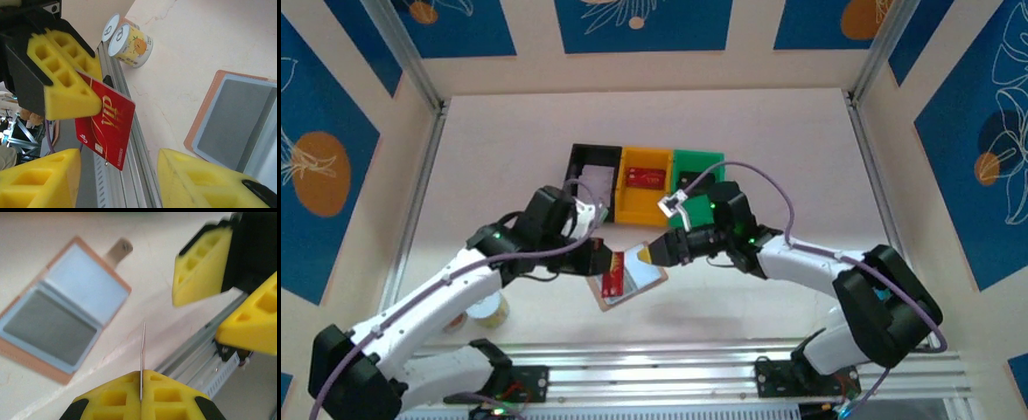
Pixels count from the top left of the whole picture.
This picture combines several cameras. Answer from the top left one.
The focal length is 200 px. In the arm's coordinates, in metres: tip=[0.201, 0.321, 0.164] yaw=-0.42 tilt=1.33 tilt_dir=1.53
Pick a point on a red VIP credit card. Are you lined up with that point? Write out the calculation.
Red VIP credit card: pixel (107, 128)
Where the gripper would land if lowered vertically: (272, 194)
Offset right in the image ≈ -0.035 m
Offset up in the image ≈ 0.035 m
Image right, in the arm's axes = (cos(yaw), sin(yaw)) = (cos(-0.42), sin(-0.42)) = (0.913, -0.408)
Image up, in the arm's axes = (-sin(yaw), cos(yaw)) = (0.408, 0.913)
Move = offset right × image right + offset up × image up = -0.035 × (0.913, -0.408) + 0.035 × (0.408, 0.913) = (-0.018, 0.046) m
Goal = tip + move = (0.201, 0.321) + (-0.018, 0.046) = (0.183, 0.367) m
Length of the move = √((-0.018)² + 0.046²) = 0.049 m
Lined up (within 0.02 m)? 0.049 ≥ 0.02, so no
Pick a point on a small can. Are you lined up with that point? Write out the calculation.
Small can: pixel (130, 43)
Where the gripper would land if lowered vertically: (272, 194)
Offset right in the image ≈ -0.112 m
Offset up in the image ≈ 0.268 m
Image right, in the arm's axes = (cos(yaw), sin(yaw)) = (cos(-0.42), sin(-0.42)) = (0.913, -0.408)
Image up, in the arm's axes = (-sin(yaw), cos(yaw)) = (0.408, 0.913)
Move = offset right × image right + offset up × image up = -0.112 × (0.913, -0.408) + 0.268 × (0.408, 0.913) = (0.007, 0.290) m
Goal = tip + move = (0.201, 0.321) + (0.007, 0.290) = (0.208, 0.611) m
Length of the move = √(0.007² + 0.290²) = 0.290 m
Lined up (within 0.02 m)? 0.290 ≥ 0.02, so no
